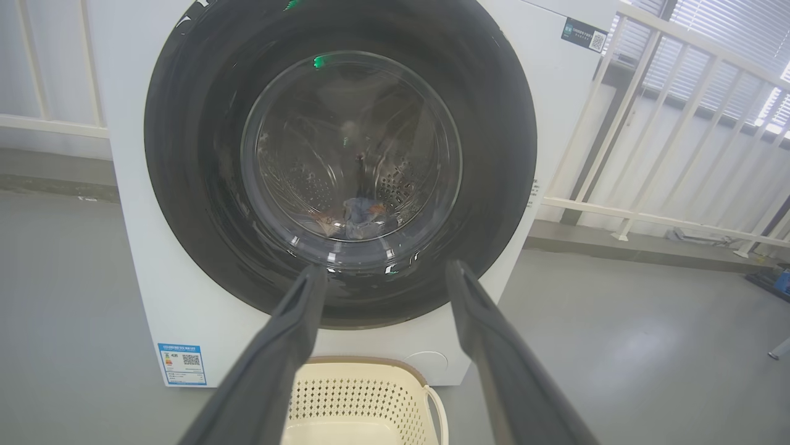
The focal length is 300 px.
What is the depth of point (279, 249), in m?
0.420
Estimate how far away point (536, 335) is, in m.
0.828
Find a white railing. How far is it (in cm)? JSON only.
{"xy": [692, 173], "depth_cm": 129.5}
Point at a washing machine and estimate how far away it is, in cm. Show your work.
Position in the image: (341, 130)
Opposite edges: (120, 193), (542, 193)
Span in pixels = 542 − 120 = 422 px
Real span ≈ 56.5 cm
Distance = focal length × real span ÷ span in pixels = 300 × 56.5 ÷ 422 = 40.2 cm
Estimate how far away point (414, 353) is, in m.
0.558
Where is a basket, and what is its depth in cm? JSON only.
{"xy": [358, 405], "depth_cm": 53.1}
